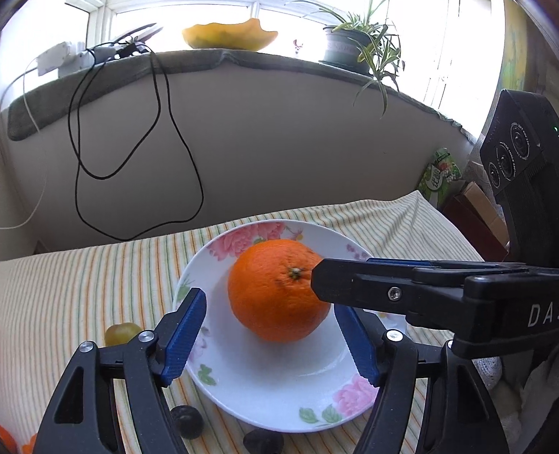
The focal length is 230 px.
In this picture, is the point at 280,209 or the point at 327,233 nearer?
the point at 327,233

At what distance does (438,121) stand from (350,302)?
2.550 ft

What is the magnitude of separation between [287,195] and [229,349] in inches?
16.47

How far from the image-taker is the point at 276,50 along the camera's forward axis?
861 millimetres

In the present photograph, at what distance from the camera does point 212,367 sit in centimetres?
11.3

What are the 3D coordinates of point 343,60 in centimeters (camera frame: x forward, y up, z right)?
(38.6, 37.4, 14.8)

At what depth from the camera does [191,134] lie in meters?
0.34

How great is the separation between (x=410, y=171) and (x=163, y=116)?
2.375 feet

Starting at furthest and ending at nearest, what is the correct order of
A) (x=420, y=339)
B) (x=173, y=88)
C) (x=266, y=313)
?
1. (x=173, y=88)
2. (x=420, y=339)
3. (x=266, y=313)

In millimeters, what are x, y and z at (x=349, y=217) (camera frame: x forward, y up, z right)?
(284, 13, 91)

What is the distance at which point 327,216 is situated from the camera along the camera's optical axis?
0.28 metres

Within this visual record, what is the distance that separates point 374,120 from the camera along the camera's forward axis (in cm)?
46.5

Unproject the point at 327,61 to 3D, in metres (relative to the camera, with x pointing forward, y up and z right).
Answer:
(0.411, 0.385, 0.115)

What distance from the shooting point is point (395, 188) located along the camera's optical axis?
68.2cm

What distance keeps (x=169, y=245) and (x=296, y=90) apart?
337mm

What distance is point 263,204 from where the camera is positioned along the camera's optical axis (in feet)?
1.67

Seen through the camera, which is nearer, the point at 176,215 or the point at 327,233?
the point at 327,233

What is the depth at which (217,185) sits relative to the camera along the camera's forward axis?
16.86 inches

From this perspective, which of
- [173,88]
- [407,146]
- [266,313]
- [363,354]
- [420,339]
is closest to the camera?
[363,354]

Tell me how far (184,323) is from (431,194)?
2.820ft

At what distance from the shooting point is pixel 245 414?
3.54 inches

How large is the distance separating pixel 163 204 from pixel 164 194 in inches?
0.91

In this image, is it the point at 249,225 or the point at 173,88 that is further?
the point at 173,88
